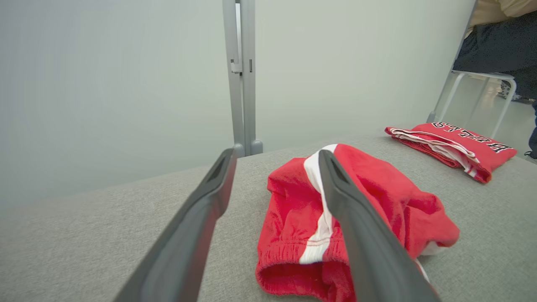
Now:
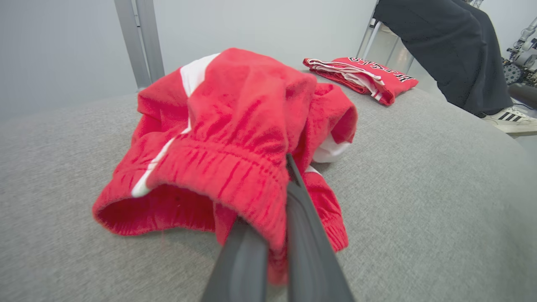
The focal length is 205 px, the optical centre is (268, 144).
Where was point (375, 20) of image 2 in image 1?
[455, 72]
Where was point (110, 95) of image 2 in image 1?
[212, 148]
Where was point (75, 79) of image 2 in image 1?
[191, 136]
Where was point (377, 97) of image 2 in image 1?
[472, 173]
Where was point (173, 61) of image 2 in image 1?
[262, 122]
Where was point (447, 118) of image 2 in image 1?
out of view
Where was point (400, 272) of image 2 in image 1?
out of view
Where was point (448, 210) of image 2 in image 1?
out of view
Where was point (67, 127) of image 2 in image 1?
hidden
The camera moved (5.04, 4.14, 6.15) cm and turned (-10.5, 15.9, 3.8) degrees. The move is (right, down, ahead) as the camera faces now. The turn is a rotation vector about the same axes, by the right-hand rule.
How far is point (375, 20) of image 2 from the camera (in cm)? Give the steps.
Match in image 1: (455, 72)
Lens distortion: too large to triangulate
Depth ≈ 102.4 cm
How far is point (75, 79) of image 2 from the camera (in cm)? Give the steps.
Match in image 1: (191, 136)
Lens distortion: too large to triangulate
Depth ≈ 44.7 cm
